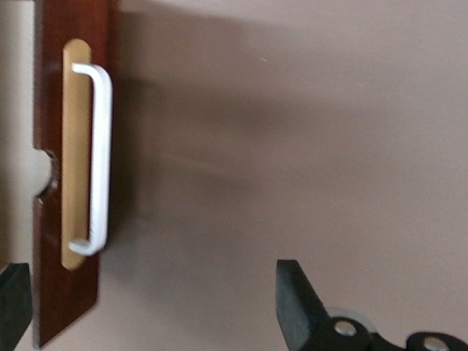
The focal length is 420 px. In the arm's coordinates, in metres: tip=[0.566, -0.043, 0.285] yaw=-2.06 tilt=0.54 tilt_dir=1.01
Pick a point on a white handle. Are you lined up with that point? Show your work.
White handle: at (88, 247)
Spot straight below the gripper: (314, 134)
Gap right in the picture: about -0.165 m
Gap up in the picture: about -0.095 m
Picture right, in the arm's axes = (cos(yaw), sin(yaw)) = (cos(-2.06), sin(-2.06)) = (-0.470, -0.883)
Picture up, in the arm's axes = (-sin(yaw), cos(yaw)) = (0.883, -0.470)
Move = gap right * picture right + gap up * picture up = -0.165 * (-0.470, -0.883) + (-0.095) * (0.883, -0.470) = (-0.006, 0.190) m
Goal = tip + move = (0.566, -0.043) + (-0.006, 0.190) = (0.560, 0.147) m
Length of the move = sqrt((-0.006)^2 + 0.190^2) = 0.190 m
Lined up (within 0.02 m)? 0.190 >= 0.02, so no
